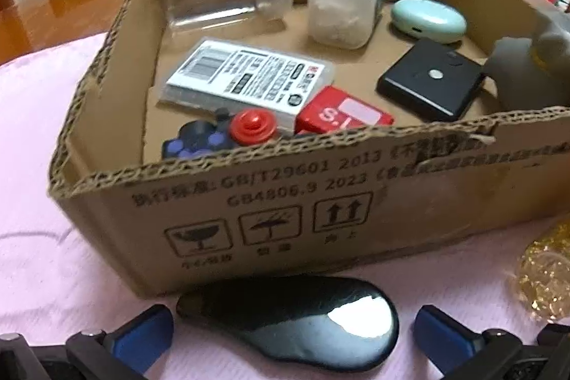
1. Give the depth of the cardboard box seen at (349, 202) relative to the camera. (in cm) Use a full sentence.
The estimated depth of the cardboard box seen at (349, 202) from the camera is 12.2 cm.
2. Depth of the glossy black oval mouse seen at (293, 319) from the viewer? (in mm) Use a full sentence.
The estimated depth of the glossy black oval mouse seen at (293, 319) from the camera is 139 mm.
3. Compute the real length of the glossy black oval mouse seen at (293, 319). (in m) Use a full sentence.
The longest measurement of the glossy black oval mouse seen at (293, 319) is around 0.087 m.
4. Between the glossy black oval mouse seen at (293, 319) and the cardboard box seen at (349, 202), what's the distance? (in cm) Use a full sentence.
The straight-line distance between the glossy black oval mouse seen at (293, 319) and the cardboard box seen at (349, 202) is 5.0 cm.
